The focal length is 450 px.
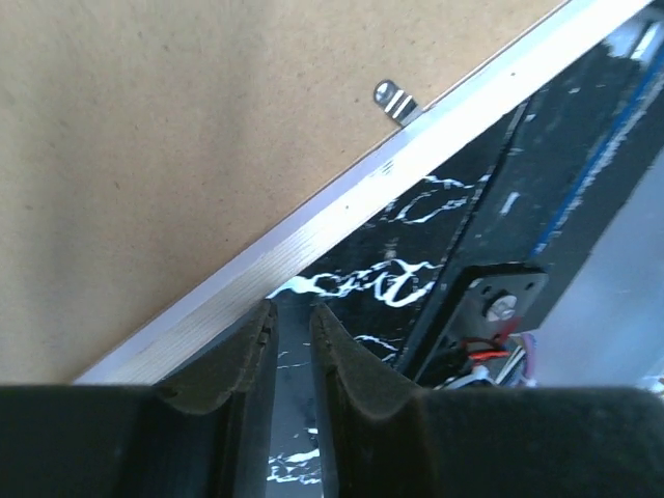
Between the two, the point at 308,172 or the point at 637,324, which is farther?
the point at 637,324

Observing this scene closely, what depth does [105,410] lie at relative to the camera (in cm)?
3.1

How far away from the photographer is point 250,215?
0.143m

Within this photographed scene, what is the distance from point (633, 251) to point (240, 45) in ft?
1.062

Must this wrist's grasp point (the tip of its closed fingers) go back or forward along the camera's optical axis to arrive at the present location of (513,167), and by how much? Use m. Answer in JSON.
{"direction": "forward", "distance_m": 0.057}

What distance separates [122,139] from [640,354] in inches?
23.06

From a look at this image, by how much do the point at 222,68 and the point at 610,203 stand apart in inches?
9.52

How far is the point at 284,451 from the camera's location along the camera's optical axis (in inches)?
9.80

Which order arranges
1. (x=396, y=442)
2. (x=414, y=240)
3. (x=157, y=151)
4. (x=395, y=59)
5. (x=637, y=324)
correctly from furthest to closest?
(x=637, y=324), (x=414, y=240), (x=395, y=59), (x=157, y=151), (x=396, y=442)

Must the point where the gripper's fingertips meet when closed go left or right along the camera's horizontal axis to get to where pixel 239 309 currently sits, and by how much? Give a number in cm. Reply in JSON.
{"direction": "left", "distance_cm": 2.0}

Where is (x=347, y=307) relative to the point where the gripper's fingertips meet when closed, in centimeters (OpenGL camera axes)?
(2.0, -0.7, -5.3)

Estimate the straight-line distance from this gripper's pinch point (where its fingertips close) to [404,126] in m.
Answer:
0.072

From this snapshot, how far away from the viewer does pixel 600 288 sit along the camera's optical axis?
1.113ft

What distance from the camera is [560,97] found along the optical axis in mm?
195

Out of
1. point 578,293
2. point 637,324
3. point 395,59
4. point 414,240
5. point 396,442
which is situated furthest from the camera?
point 637,324

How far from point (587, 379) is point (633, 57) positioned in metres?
0.367

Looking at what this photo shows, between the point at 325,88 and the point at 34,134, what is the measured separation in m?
0.078

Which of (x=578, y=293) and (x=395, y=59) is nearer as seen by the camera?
(x=395, y=59)

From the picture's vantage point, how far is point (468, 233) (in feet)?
0.713

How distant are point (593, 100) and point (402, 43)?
11.9cm

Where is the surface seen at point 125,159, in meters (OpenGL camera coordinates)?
(-0.054, 0.023, -0.113)

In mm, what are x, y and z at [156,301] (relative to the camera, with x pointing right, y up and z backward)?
(-58, -17, -145)

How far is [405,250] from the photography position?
199 millimetres

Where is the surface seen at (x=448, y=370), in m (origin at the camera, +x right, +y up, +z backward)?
(0.070, -0.074, -0.276)

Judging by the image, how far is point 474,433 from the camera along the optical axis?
0.106 ft

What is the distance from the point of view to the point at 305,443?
0.256 metres

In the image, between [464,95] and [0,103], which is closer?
[0,103]
